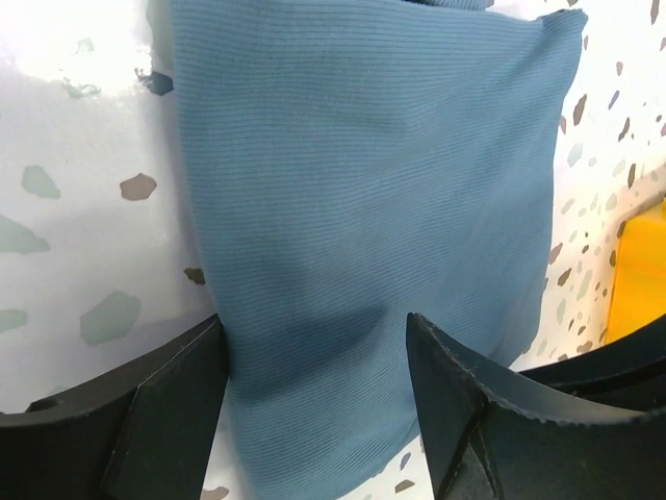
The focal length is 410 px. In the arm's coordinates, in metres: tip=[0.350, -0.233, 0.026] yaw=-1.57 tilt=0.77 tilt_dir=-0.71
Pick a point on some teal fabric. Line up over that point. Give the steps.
Teal fabric: pixel (368, 140)
Going straight down, the gripper lands at: (313, 317)
Gap right in the picture ~ 0.022 m
Gap up in the picture ~ 0.063 m
Picture right, in the arm's axes = (cos(yaw), sin(yaw)) = (cos(-1.57), sin(-1.57)) = (0.001, -1.000)
Picture up, in the arm's axes = (-sin(yaw), cos(yaw)) = (1.000, 0.001)
Move = gap right * picture right + gap up * picture up = 0.022 * (0.001, -1.000) + 0.063 * (1.000, 0.001) = (0.063, -0.022) m
New position = tip + move = (0.350, -0.233) + (0.063, -0.022) = (0.413, -0.255) m
Distance to move = sqrt(0.063**2 + (-0.022)**2) = 0.067 m
Lined up to begin with (within 0.02 m)? 0.067 >= 0.02, so no
